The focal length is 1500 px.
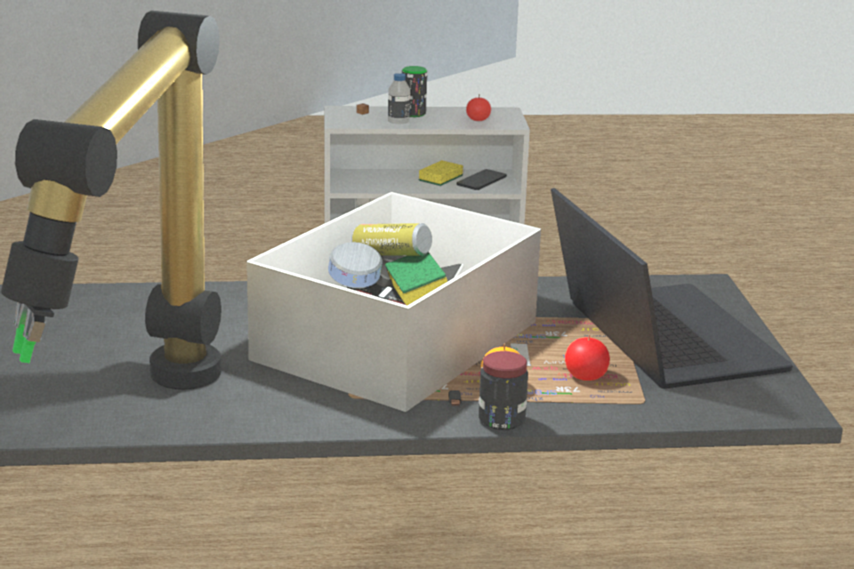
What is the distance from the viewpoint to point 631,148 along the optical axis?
21.574 ft

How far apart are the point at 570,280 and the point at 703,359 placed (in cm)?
29.9

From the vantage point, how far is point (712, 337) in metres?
2.49

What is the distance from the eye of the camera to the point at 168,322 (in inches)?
89.04

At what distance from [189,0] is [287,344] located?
13.506ft

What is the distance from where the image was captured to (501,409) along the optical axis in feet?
7.16

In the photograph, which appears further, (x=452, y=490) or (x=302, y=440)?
(x=452, y=490)

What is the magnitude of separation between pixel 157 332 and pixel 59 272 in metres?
0.51

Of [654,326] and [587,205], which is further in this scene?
[587,205]

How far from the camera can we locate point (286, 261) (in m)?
2.40

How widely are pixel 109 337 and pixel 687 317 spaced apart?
3.186 ft

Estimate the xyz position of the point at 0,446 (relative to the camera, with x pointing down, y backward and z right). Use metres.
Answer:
(0.229, -2.116, -0.602)

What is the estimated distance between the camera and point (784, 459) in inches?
160.00

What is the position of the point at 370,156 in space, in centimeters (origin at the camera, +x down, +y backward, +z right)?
(-34.4, -401.1, -15.1)

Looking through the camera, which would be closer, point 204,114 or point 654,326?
point 654,326

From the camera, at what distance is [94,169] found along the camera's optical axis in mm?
1755

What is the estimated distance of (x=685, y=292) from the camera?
2666 millimetres
